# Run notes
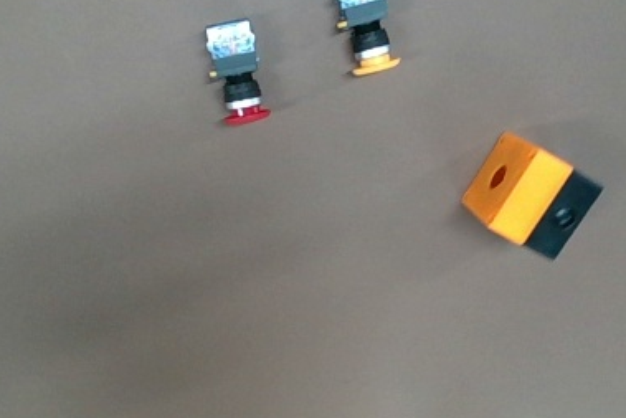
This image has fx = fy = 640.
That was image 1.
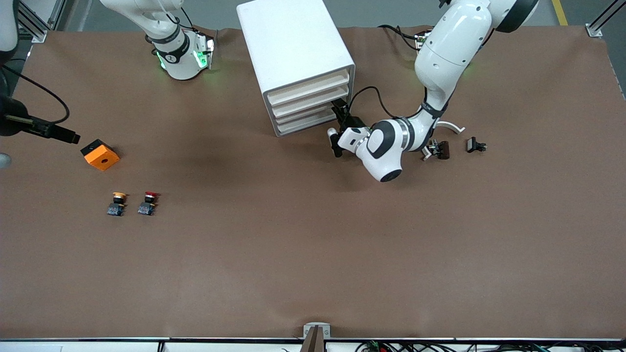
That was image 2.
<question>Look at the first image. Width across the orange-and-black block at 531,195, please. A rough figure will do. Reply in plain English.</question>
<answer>The orange-and-black block at 531,195 has a width of 0.09m.</answer>
